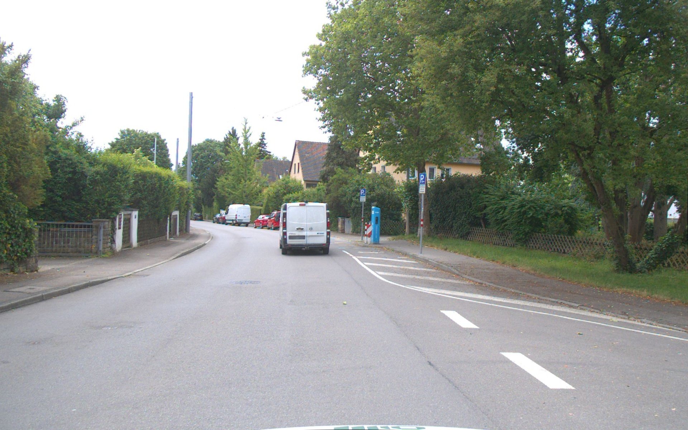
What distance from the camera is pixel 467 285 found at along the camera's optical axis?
44.5ft

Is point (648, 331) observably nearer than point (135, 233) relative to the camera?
Yes

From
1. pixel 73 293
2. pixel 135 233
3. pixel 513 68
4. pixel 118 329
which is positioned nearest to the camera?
pixel 118 329

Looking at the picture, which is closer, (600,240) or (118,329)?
(118,329)

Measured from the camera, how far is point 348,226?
152 ft

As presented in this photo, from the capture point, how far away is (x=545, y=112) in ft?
46.6

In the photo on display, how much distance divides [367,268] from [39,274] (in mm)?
8487

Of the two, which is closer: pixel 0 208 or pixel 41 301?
pixel 41 301

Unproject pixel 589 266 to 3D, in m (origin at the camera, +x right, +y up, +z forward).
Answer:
(7.69, -1.67, 18.55)

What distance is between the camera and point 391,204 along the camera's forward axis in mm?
42658

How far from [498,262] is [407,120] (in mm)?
12217

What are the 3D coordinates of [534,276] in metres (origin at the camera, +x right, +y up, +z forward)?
(4.81, -1.61, 15.07)

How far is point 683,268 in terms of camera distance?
1900 cm

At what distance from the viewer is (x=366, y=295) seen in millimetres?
11204

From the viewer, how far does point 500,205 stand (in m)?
27.8

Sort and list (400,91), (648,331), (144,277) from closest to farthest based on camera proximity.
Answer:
(648,331), (144,277), (400,91)

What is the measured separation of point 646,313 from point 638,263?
9.21m

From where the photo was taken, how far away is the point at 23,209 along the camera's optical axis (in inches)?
496

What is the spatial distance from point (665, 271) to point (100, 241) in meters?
18.0

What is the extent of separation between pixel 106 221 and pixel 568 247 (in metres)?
17.6

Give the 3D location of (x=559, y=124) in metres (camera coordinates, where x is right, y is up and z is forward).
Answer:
(5.01, 1.98, 13.82)

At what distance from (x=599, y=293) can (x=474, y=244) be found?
13312 mm

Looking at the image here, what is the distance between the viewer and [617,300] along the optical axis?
37.3 ft
